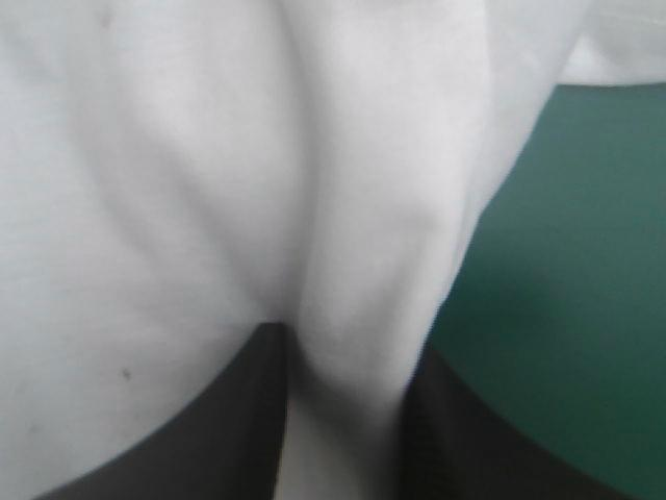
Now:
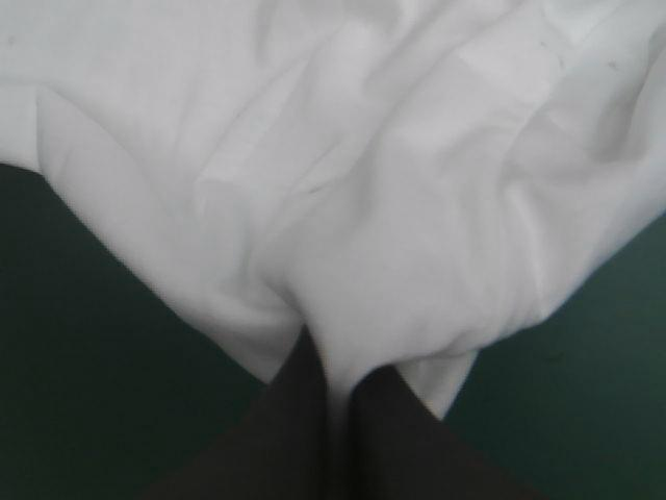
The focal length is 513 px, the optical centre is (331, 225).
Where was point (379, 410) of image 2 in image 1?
on the gripper
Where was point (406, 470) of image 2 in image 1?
on the gripper
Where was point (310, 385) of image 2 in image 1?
on the gripper
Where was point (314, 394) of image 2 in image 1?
on the gripper
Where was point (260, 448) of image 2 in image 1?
on the gripper
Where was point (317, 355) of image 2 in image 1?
on the gripper
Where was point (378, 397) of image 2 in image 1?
on the gripper
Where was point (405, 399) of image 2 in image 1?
on the gripper
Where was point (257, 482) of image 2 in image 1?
on the gripper
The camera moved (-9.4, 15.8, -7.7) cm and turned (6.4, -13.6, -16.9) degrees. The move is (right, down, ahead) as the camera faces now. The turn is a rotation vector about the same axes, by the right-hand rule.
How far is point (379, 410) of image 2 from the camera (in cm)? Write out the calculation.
Match in image 1: it moves with the camera, so can't triangulate
Depth: about 8.2 cm
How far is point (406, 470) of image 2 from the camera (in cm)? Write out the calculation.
Match in image 1: it moves with the camera, so can't triangulate
Depth: about 6.6 cm
